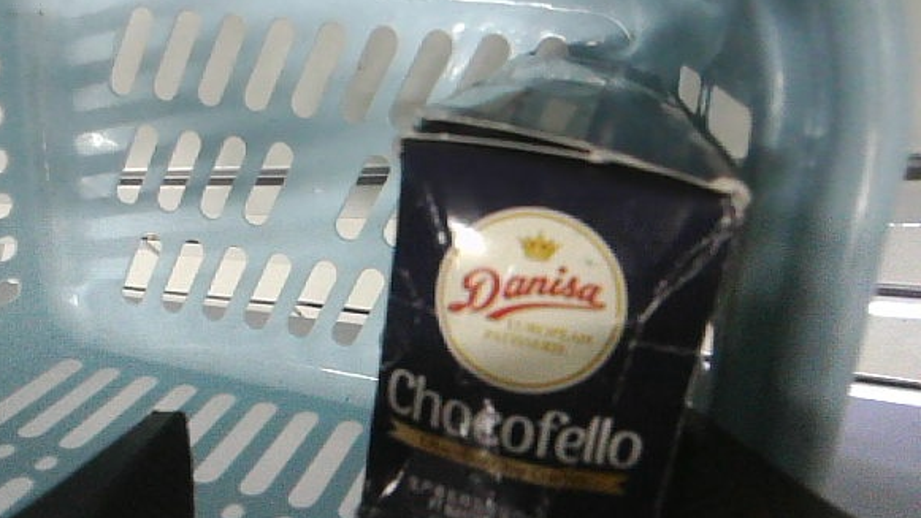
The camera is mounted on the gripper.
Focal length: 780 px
**Question:** which way to nudge the arm for the basket, left or right
a: right
b: left
**Answer:** b

**Question:** gripper cam: up or down to line up with the basket?
a: up
b: down
**Answer:** a

**Question:** How far forward is the basket, measured from the fingertips along where the gripper points?
a: 49.6 in
b: 26.1 in
c: 13.7 in
d: 7.2 in
**Answer:** d

